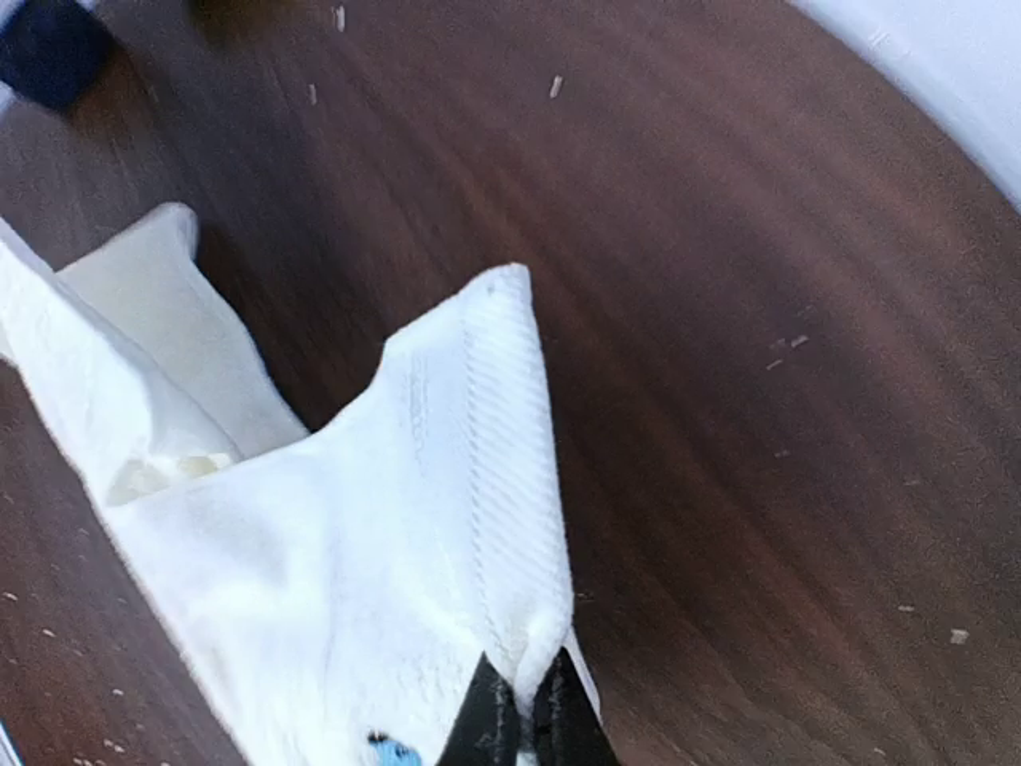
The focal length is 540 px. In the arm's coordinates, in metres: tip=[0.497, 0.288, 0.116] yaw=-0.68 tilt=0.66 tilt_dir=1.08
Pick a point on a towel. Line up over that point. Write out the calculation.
Towel: at (351, 557)
Going straight down, the gripper lands at: (563, 598)
Offset right in the image ~ -0.070 m
Offset up in the image ~ 0.014 m
Image right, in the arm's axes = (cos(yaw), sin(yaw)) = (cos(-0.68), sin(-0.68)) = (0.778, -0.629)
Image up, in the arm's axes = (-sin(yaw), cos(yaw)) = (0.629, 0.778)
Move = offset right * image right + offset up * image up = -0.070 * (0.778, -0.629) + 0.014 * (0.629, 0.778) = (-0.046, 0.055) m
New position = tip + move = (0.497, 0.288) + (-0.046, 0.055) = (0.451, 0.343) m
Distance to move = sqrt((-0.046)**2 + 0.055**2) = 0.072 m
Lined up before the move (within 0.02 m)? 0.072 >= 0.02, so no
